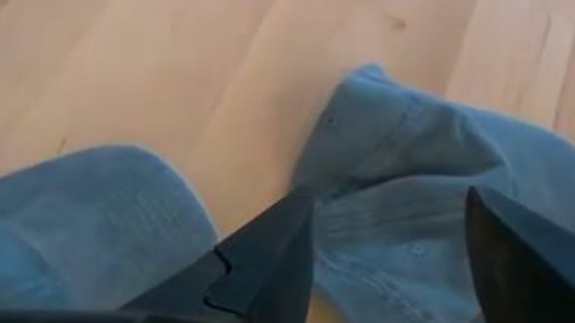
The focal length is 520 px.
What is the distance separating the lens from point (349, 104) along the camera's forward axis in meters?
0.320

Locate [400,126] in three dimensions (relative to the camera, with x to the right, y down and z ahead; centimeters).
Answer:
(7.0, -2.2, 31.4)

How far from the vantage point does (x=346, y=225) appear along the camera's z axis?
313 mm

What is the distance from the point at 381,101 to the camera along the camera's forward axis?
1.045ft

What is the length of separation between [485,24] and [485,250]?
37.9cm

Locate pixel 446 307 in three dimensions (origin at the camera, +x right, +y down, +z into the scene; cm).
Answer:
(8.6, 7.9, 27.8)

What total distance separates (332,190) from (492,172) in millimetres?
98

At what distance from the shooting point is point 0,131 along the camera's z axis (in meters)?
0.304

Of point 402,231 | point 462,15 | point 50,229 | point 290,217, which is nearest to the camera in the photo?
point 290,217

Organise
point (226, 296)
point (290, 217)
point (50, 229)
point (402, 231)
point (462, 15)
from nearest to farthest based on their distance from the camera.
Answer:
1. point (226, 296)
2. point (290, 217)
3. point (50, 229)
4. point (402, 231)
5. point (462, 15)

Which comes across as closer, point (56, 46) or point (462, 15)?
point (56, 46)

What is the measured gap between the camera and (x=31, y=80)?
12.36 inches

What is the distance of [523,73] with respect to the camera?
40.6 centimetres

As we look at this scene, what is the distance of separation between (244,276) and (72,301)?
0.208 m

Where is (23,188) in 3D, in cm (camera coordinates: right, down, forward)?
(-13.4, 1.3, 27.5)

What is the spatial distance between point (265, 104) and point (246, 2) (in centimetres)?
7.6

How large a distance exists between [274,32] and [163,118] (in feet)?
0.325

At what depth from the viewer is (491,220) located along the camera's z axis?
0.084m

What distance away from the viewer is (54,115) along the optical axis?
0.313 metres

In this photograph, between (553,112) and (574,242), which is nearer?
(574,242)

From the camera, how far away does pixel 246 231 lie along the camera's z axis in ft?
0.271

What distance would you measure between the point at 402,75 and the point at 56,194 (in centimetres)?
24.2

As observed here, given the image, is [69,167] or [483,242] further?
[69,167]
